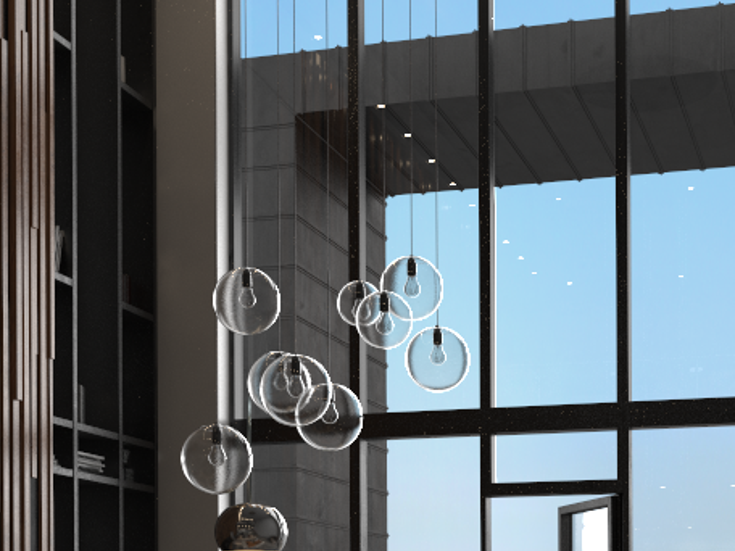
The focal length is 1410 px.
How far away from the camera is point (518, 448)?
8.72 m

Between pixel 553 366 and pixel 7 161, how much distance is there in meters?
3.30

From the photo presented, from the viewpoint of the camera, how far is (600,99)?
29.8 feet

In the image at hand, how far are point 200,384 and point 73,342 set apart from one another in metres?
1.04

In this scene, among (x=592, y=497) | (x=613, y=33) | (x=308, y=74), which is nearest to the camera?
(x=613, y=33)

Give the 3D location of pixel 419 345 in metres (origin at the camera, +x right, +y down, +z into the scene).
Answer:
(0.19, 0.25, 5.20)

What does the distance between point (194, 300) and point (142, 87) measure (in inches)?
55.8

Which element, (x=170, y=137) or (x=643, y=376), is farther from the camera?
(x=170, y=137)

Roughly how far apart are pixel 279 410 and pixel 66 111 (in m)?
4.50

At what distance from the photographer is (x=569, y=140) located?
9073mm

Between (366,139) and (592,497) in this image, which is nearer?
(366,139)

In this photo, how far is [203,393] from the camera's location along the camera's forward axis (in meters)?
9.22

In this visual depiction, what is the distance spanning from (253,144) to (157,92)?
2.21 feet

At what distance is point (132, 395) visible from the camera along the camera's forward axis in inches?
368

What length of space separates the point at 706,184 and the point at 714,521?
79.8 inches

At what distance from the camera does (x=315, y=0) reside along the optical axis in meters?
9.88

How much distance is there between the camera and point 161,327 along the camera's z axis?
9426 mm

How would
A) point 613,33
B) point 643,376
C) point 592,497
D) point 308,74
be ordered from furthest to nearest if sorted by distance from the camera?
point 592,497 → point 308,74 → point 613,33 → point 643,376

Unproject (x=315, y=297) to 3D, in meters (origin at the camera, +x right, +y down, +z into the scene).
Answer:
(-0.33, 0.15, 9.41)

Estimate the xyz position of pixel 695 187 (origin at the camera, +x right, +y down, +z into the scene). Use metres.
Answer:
(1.97, -0.53, 8.73)

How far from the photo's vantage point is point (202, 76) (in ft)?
31.9

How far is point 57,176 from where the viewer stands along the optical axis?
344 inches

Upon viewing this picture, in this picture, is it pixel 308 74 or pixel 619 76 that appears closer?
pixel 619 76
